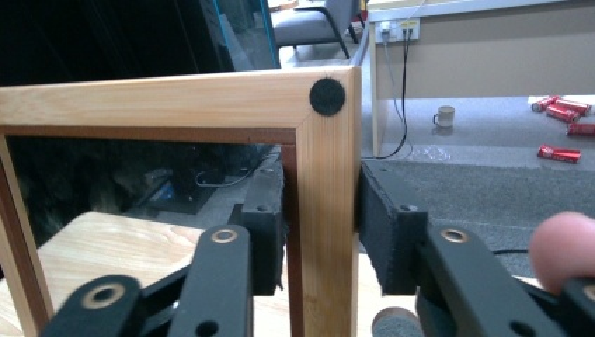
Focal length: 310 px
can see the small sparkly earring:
false
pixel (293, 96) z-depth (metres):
0.086
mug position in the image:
(444, 117)
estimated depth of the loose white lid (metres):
loose white lid not visible
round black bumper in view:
true
